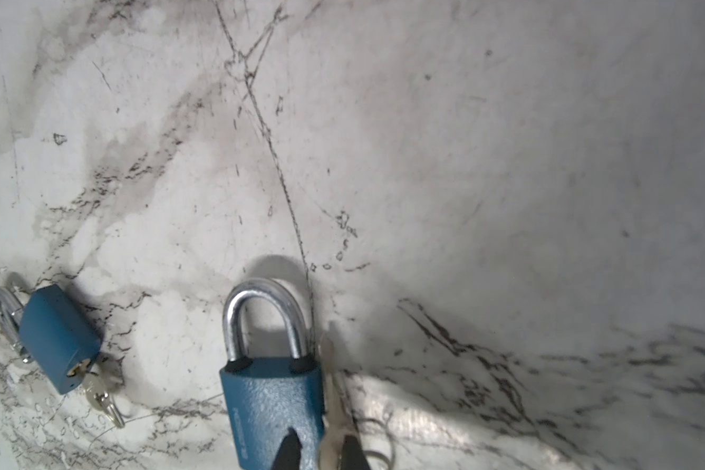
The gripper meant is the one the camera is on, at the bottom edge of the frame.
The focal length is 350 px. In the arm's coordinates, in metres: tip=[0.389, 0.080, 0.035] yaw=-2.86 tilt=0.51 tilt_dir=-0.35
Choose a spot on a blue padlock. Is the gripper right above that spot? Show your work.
Blue padlock: at (272, 412)
Spot straight below the gripper: (341, 421)
Offset right in the image ≈ -0.020 m
Offset up in the image ≈ 0.003 m
Image right, in the arm's axes = (cos(yaw), sin(yaw)) = (cos(-2.86), sin(-2.86)) = (-0.961, -0.278)
Image up, in the arm's axes = (-sin(yaw), cos(yaw)) = (0.278, -0.961)
Move = offset right × image right + offset up × image up = -0.020 × (-0.961, -0.278) + 0.003 × (0.278, -0.961) = (0.020, 0.003) m
Target = tip + move = (0.389, 0.080) + (0.020, 0.003) = (0.409, 0.083) m
Length of the move = √(0.020² + 0.003²) = 0.02022 m
Lined up (within 0.02 m)? 0.02022 ≥ 0.02, so no
